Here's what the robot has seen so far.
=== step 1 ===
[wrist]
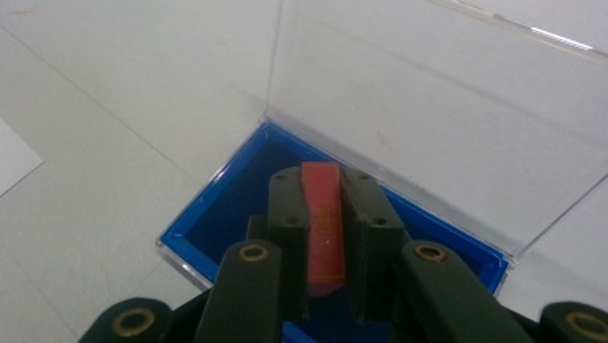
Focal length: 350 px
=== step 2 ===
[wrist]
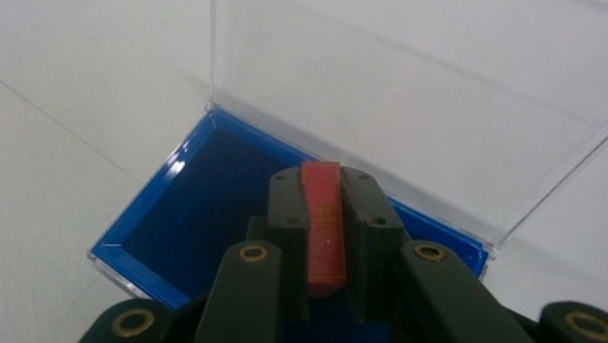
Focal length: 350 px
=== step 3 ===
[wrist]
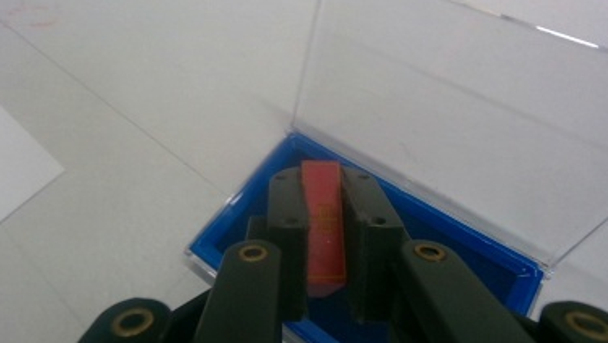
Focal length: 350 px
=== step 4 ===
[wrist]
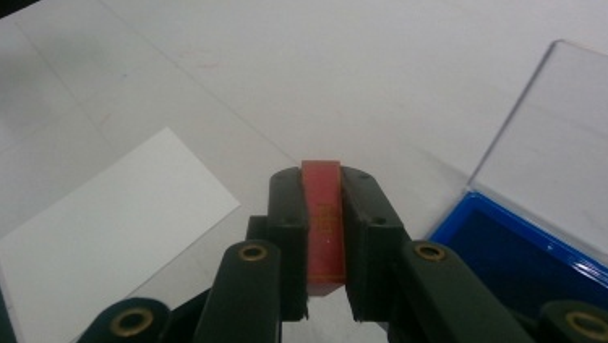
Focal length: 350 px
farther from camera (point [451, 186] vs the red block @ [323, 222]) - Point [451, 186].
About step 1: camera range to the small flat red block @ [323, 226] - 9.4 centimeters.
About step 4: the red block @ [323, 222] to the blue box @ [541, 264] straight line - 13.9 centimeters.
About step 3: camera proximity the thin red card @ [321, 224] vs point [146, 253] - The thin red card @ [321, 224].
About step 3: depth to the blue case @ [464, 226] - 16.1 centimeters.
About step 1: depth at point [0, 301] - 16.6 centimeters.
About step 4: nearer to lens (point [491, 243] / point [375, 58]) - Point [491, 243].
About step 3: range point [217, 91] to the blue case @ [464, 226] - 16.7 centimeters.
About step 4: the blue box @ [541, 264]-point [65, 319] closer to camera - The blue box @ [541, 264].
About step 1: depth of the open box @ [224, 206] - 16.9 centimeters.
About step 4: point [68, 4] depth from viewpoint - 42.9 centimeters.
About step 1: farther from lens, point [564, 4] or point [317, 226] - Point [564, 4].
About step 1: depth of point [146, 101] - 22.3 centimeters.
